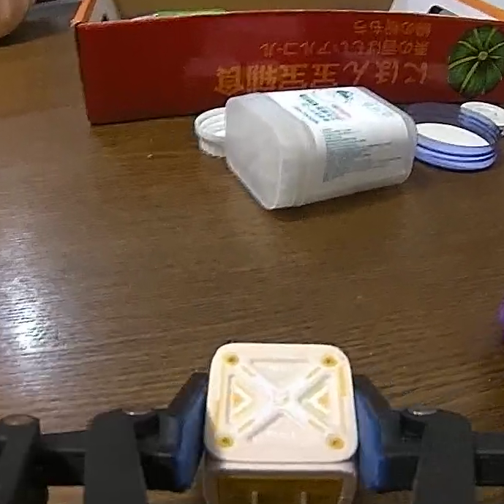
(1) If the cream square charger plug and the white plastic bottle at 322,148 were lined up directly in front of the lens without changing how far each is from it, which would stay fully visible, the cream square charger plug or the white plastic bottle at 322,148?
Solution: the cream square charger plug
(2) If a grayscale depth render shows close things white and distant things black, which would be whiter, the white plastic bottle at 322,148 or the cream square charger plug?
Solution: the cream square charger plug
